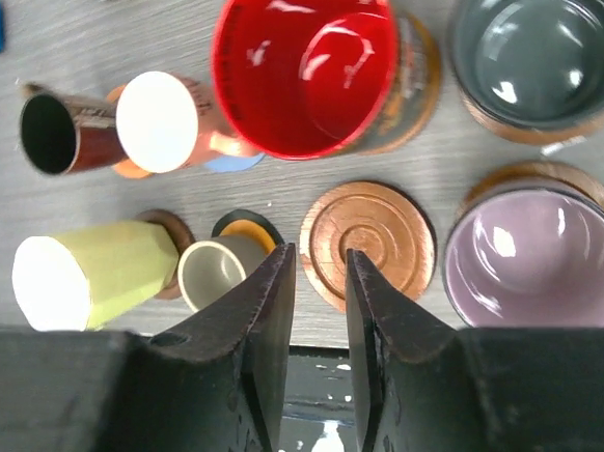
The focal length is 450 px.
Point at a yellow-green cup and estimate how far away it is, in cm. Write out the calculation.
Location: (88, 271)
Opposite edges: (88, 228), (105, 323)
Span in the image = sqrt((105 - 88)**2 + (323 - 228)**2) = 97 px
Actual span ~ 7.5 cm
Depth = focal length * actual span / span in the image = 450 * 7.5 / 97 = 34.8 cm
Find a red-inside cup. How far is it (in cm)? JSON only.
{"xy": [305, 39], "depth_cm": 30.8}
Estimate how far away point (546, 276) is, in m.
0.297
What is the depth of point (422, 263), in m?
0.334
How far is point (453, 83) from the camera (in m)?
0.315
